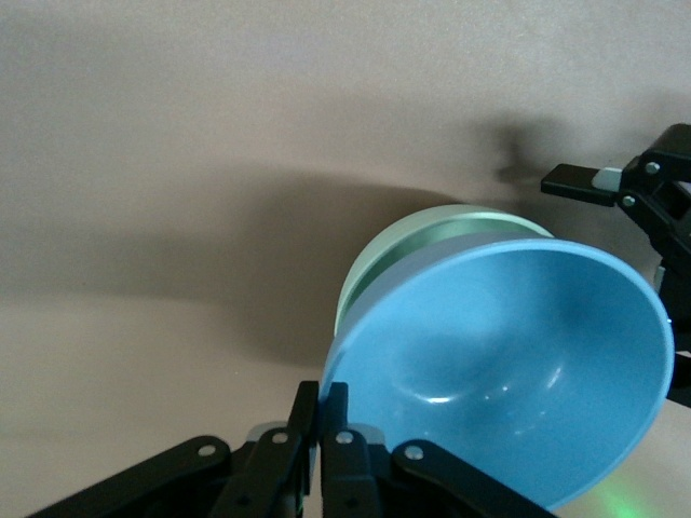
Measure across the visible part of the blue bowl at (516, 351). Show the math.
True span ≈ 12.2 cm
Opposite edges: (359, 298), (658, 410)
Span in pixels = √((658 − 359)² + (410 − 298)²) = 319 px
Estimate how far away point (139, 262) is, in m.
0.239
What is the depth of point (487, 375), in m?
0.202
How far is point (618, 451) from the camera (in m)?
0.167
